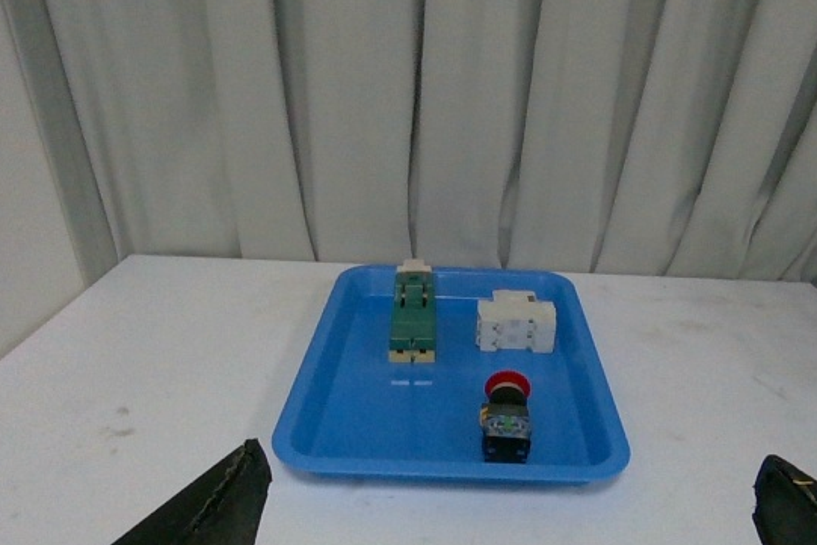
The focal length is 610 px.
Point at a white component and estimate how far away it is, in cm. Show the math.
Location: (514, 320)
Edge pixels: (478, 320), (555, 322)
Size in pixels = √((555 − 478)² + (322 − 320)²) = 77 px
Actual size ≈ 7.5 cm
Distance from the camera = focal length × actual size / size in pixels = 610 × 7.5 / 77 = 59.4 cm
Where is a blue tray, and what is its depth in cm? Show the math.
Location: (363, 415)
Edge pixels: (300, 369), (605, 379)
Size in pixels = √((605 − 300)² + (379 − 369)²) = 305 px
Actual size ≈ 26.1 cm
Distance from the camera = focal length × actual size / size in pixels = 610 × 26.1 / 305 = 52.2 cm
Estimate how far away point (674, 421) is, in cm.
52.3
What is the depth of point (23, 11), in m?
0.574
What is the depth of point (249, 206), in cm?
70.6
